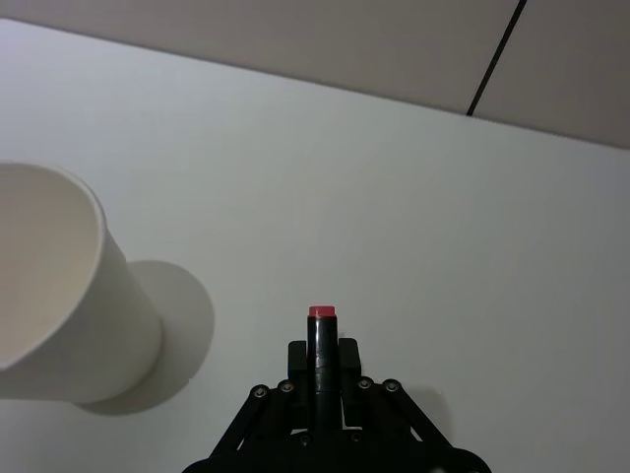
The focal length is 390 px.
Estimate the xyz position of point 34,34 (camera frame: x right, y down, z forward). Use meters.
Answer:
(-0.261, -0.191, 0.363)

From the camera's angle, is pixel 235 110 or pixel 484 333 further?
pixel 235 110

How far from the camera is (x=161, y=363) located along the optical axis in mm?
230

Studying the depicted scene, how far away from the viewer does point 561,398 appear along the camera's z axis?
229 mm

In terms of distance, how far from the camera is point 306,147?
31.5cm

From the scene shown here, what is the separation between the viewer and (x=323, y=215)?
284 mm

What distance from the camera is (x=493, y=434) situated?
218 mm

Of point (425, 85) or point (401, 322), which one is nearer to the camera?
point (401, 322)

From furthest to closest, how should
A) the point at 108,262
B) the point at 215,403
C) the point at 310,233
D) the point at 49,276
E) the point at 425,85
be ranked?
1. the point at 425,85
2. the point at 310,233
3. the point at 215,403
4. the point at 49,276
5. the point at 108,262

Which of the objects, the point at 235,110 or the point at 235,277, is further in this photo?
the point at 235,110

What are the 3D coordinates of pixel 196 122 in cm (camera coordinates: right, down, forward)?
(-9.6, -9.6, 32.3)

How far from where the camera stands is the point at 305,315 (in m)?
0.248

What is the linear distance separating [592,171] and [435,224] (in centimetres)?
14.6

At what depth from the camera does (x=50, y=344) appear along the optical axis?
0.123 m

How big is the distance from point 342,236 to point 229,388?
0.124 metres

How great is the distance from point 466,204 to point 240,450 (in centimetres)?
24.4

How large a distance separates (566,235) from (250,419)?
267 mm

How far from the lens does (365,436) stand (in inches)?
4.61

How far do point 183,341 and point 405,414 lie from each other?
15.3 cm

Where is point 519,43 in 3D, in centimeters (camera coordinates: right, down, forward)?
(15.0, -13.9, 27.7)

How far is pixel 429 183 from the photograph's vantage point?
0.990 ft

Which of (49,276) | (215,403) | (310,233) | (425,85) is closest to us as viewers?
(49,276)

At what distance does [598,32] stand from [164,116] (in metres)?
0.324
